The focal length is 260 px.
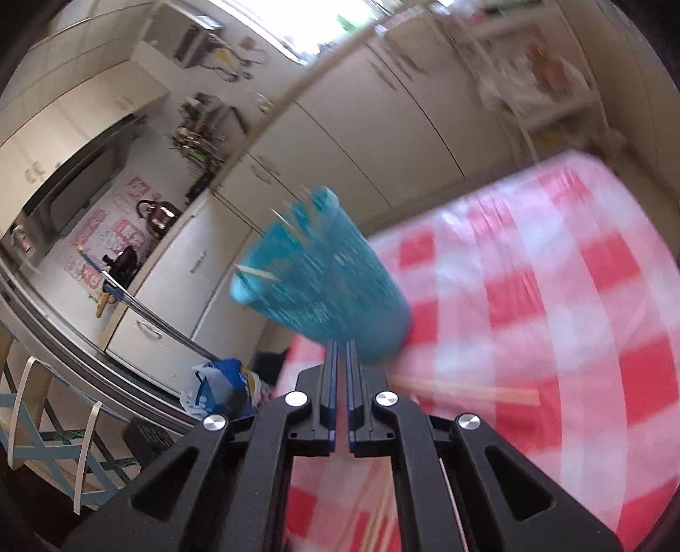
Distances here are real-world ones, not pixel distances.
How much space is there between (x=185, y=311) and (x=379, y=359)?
1.11 metres

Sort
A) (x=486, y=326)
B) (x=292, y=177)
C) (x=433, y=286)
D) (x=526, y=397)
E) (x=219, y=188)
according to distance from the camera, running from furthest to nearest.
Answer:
(x=219, y=188) > (x=292, y=177) > (x=433, y=286) > (x=486, y=326) > (x=526, y=397)

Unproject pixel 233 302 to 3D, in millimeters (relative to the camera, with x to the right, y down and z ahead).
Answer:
(-555, 91, 1263)

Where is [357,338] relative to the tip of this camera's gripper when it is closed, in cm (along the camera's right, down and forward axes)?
(1.3, 1.3, 10.8)

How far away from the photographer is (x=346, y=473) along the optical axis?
208mm

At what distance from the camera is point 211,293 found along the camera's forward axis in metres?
1.20

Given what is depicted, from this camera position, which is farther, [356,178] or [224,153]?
[224,153]

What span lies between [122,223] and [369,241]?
1769 millimetres

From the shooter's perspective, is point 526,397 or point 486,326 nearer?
point 526,397

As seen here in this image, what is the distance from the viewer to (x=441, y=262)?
300mm

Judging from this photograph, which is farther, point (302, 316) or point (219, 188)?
point (219, 188)

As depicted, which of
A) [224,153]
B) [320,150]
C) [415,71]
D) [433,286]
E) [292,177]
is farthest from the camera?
[224,153]

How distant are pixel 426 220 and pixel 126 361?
1183mm

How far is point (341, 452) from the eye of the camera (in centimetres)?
22.8

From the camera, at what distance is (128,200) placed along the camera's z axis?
1.31 meters

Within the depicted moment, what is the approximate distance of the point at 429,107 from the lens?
29.08 inches

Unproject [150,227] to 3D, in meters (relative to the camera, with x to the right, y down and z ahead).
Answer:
(-1.165, -0.349, 1.249)

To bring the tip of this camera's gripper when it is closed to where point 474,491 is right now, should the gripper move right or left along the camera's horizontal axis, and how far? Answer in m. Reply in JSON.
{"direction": "right", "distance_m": 0.032}

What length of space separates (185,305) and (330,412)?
4.067 ft

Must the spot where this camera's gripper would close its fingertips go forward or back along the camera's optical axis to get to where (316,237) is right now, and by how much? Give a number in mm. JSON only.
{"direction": "forward", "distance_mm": 51}

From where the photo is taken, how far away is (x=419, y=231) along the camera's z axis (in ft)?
1.18

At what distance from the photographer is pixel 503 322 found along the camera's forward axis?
0.20 metres

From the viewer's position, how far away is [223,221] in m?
1.33

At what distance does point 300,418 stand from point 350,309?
0.15 metres

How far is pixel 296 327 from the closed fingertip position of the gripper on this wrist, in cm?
10.0

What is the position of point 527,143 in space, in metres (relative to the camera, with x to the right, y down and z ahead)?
(0.533, -0.406, 0.529)

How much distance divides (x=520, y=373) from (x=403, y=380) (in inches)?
4.51
